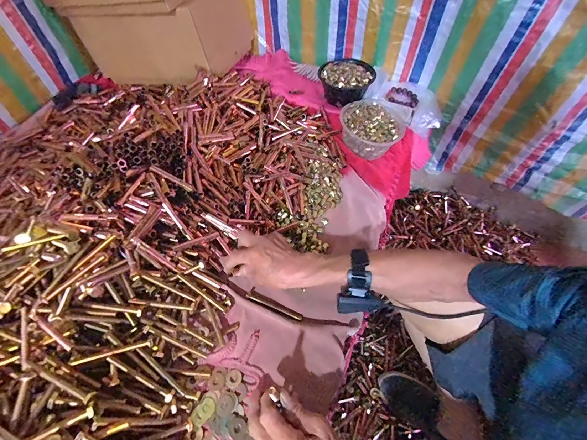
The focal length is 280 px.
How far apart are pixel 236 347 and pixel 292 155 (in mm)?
448

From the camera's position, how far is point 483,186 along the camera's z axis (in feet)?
3.575

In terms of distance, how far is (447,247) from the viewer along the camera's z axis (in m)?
1.000

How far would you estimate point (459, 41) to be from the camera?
73.6cm

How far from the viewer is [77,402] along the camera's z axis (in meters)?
0.353

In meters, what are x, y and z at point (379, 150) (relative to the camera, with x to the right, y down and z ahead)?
(0.211, -0.172, 0.696)

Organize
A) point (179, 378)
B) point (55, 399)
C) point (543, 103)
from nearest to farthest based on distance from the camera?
point (55, 399) → point (179, 378) → point (543, 103)

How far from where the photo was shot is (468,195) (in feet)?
3.921

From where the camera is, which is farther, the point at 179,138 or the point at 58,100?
the point at 58,100

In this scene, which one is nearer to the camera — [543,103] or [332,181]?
[332,181]

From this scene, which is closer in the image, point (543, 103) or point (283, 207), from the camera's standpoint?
point (283, 207)

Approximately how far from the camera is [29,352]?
0.399 meters

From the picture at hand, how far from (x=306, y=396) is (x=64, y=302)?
38.4cm

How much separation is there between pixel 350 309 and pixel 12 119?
101.5 centimetres

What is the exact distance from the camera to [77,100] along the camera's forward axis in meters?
0.812

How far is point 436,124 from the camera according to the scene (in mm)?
843

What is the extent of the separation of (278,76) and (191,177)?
1.640 feet

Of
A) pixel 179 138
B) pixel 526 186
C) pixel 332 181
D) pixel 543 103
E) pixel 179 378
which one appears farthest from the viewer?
pixel 526 186

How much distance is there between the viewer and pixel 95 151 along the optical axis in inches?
20.73

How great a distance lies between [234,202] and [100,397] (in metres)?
0.356

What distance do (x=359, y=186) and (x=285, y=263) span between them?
1.036ft

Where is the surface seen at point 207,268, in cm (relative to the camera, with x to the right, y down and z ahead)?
(-15.8, 9.0, 51.9)

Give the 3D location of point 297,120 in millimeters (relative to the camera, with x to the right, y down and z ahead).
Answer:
(12, -260, 739)
